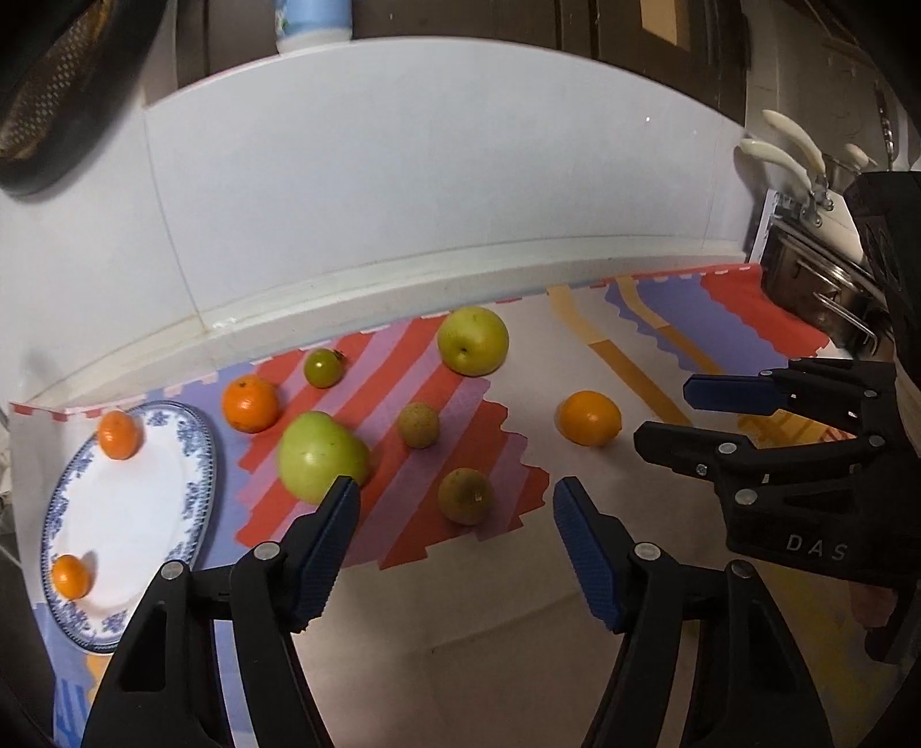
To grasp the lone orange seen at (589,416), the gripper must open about 37 mm.
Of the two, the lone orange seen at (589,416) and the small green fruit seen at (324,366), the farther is the small green fruit.
